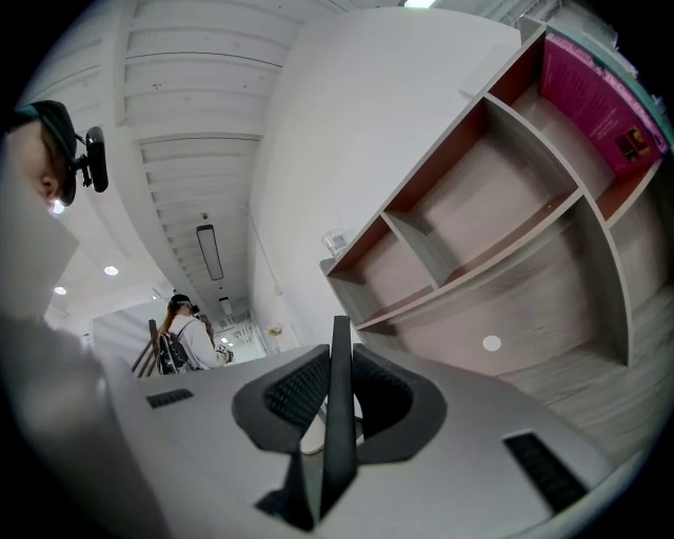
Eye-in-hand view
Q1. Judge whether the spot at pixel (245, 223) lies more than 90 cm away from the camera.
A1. yes

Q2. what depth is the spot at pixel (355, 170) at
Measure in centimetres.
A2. 52.2 cm

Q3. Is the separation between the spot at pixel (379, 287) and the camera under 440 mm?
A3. no

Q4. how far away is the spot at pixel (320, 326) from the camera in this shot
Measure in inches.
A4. 39.8 in

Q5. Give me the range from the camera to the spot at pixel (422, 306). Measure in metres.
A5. 0.456 m

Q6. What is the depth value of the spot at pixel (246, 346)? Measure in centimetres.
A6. 504.0 cm

